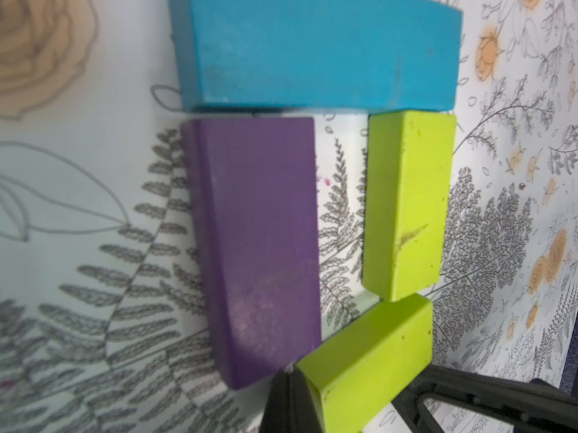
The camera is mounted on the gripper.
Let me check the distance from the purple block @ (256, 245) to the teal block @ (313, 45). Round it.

4cm

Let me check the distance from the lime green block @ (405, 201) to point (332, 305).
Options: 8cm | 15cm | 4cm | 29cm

4cm

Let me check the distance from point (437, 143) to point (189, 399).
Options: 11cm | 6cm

11cm

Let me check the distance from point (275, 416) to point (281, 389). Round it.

1cm

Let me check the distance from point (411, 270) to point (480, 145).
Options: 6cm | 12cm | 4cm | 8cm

8cm

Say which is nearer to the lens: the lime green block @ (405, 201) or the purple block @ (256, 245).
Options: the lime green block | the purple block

the purple block

